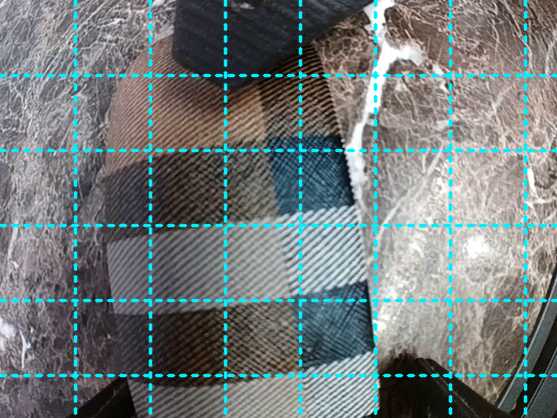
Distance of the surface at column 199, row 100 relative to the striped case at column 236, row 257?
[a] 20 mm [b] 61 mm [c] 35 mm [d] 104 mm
c
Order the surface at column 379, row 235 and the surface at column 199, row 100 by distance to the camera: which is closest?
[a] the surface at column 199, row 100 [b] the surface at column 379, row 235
a
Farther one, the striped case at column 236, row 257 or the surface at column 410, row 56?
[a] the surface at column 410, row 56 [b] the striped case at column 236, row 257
a
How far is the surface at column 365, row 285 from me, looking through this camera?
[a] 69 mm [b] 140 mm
a
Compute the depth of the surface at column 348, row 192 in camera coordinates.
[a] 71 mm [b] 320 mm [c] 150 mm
a
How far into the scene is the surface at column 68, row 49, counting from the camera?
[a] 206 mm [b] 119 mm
b
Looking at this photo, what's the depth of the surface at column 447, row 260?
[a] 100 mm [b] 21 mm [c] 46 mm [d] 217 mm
a
